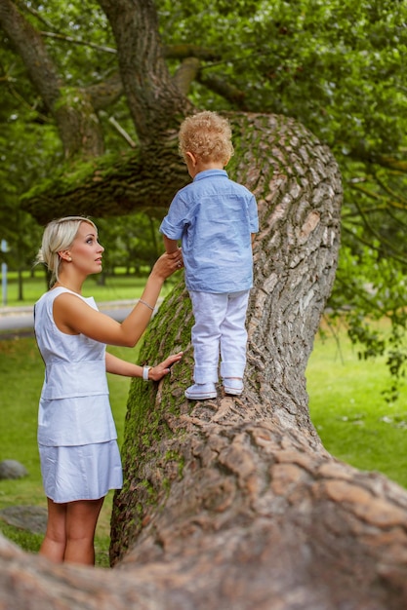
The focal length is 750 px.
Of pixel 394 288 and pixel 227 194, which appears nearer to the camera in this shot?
pixel 227 194

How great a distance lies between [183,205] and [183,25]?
6.65 meters

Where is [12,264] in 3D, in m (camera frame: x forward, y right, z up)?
(13.60, -3.49, 0.74)

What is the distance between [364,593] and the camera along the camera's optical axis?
1.39m

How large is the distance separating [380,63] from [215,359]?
18.0ft

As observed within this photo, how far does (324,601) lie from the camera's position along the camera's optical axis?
1.38 m

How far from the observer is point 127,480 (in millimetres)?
2928

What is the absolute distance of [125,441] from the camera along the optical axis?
11.1 ft

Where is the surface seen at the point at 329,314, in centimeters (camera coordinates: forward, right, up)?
(1052, 178, -13)

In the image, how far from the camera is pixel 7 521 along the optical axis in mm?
7023

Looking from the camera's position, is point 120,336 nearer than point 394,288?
Yes

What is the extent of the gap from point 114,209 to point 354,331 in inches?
181

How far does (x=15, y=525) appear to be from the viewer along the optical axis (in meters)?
6.89

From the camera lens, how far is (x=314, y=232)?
14.5 ft

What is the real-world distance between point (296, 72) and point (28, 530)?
492 centimetres

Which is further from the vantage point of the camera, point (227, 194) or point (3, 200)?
point (3, 200)

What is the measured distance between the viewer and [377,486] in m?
1.61

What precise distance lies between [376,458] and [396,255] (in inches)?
152

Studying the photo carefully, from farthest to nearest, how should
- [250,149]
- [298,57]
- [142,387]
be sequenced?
[298,57] → [250,149] → [142,387]

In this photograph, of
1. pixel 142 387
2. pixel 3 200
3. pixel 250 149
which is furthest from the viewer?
pixel 3 200

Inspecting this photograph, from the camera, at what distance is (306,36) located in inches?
275

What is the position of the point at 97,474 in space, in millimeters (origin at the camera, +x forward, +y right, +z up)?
(2873, -410, -652)

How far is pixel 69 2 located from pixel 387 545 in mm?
10384
